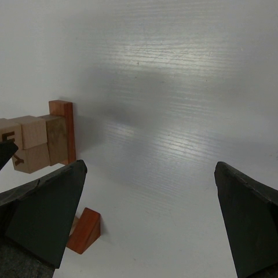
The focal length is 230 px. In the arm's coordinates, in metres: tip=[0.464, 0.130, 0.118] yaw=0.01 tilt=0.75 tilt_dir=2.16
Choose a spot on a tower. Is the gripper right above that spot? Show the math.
Tower: at (31, 142)
Where the gripper would land: (197, 132)
Offset right in the image ≈ -0.174 m
Offset up in the image ≈ -0.016 m
Image right, in the arm's axes = (cos(yaw), sin(yaw)) = (cos(0.01), sin(0.01)) = (1.000, 0.010)
Image up, in the arm's axes = (-sin(yaw), cos(yaw)) = (-0.010, 1.000)
Move = offset right × image right + offset up × image up = -0.174 × (1.000, 0.010) + (-0.016) × (-0.010, 1.000) = (-0.174, -0.018) m
New position = tip + move = (0.464, 0.130) + (-0.174, -0.018) = (0.290, 0.112) m
Distance to move = √((-0.174)² + (-0.018)²) = 0.175 m
Lined up (within 0.02 m)? 0.175 ≥ 0.02, so no
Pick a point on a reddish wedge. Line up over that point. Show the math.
Reddish wedge: at (85, 230)
Where the gripper would land: (197, 132)
Offset right in the image ≈ -0.156 m
Offset up in the image ≈ -0.160 m
Image right, in the arm's axes = (cos(yaw), sin(yaw)) = (cos(0.01), sin(0.01)) = (1.000, 0.010)
Image up, in the arm's axes = (-sin(yaw), cos(yaw)) = (-0.010, 1.000)
Move = offset right × image right + offset up × image up = -0.156 × (1.000, 0.010) + (-0.160) × (-0.010, 1.000) = (-0.154, -0.162) m
New position = tip + move = (0.464, 0.130) + (-0.154, -0.162) = (0.310, -0.032) m
Distance to move = √((-0.154)² + (-0.162)²) = 0.224 m
Lined up already (within 0.02 m)? 0.224 ≥ 0.02, so no
